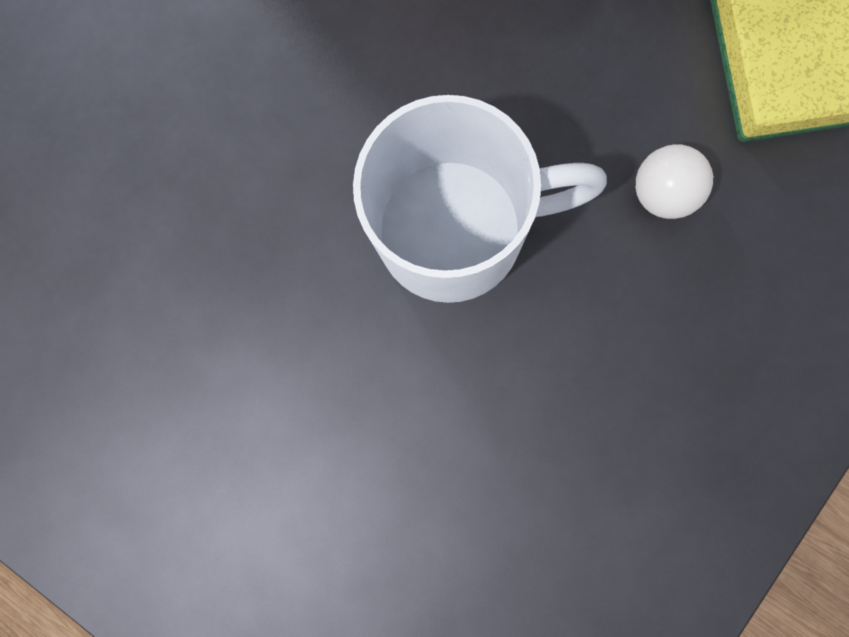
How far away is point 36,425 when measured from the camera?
0.363 meters

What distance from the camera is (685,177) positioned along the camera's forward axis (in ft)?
1.051

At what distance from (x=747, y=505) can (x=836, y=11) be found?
10.37 inches

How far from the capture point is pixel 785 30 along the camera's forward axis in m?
0.339

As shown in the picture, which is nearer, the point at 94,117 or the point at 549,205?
the point at 549,205

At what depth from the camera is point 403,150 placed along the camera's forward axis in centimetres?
32.3

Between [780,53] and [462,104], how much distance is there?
0.183 meters

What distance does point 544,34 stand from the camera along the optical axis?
37.1cm

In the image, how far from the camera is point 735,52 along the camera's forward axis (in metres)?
0.347

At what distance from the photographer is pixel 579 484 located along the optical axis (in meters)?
0.344

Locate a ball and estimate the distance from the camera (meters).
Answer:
[674, 182], 0.322 meters

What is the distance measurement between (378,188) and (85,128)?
18.9 centimetres

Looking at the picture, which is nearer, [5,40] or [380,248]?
[380,248]

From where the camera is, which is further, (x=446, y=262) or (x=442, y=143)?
(x=446, y=262)

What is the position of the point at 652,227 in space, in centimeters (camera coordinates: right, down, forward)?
(12.6, -5.0, 35.6)

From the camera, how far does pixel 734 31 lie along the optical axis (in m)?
0.345

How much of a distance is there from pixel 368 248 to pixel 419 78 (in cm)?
10.3

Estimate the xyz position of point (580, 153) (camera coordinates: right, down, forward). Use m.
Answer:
(0.088, -0.093, 0.363)
